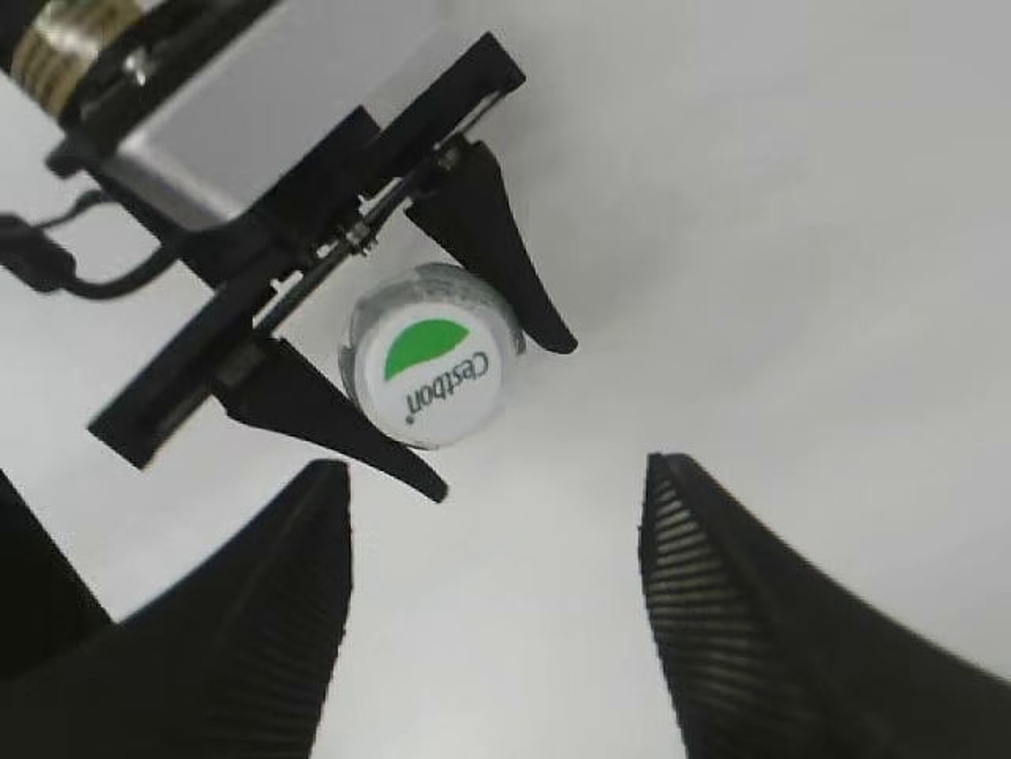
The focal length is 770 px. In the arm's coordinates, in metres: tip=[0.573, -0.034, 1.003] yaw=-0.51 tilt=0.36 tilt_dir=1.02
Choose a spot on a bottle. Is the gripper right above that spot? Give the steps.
Bottle: at (433, 347)
Where the gripper would land: (483, 372)
Offset right in the image ~ -0.013 m
Offset up in the image ~ 0.024 m
Image right, in the arm's axes = (cos(yaw), sin(yaw)) = (cos(-0.51), sin(-0.51)) = (0.873, -0.488)
Image up, in the arm's axes = (-sin(yaw), cos(yaw)) = (0.488, 0.873)
Move = offset right * image right + offset up * image up = -0.013 * (0.873, -0.488) + 0.024 * (0.488, 0.873) = (0.000, 0.027) m
Goal = tip + move = (0.573, -0.034) + (0.000, 0.027) = (0.573, -0.007) m
Distance to move = sqrt(0.000**2 + 0.027**2) = 0.027 m
Lined up (within 0.02 m)? 0.027 >= 0.02, so no
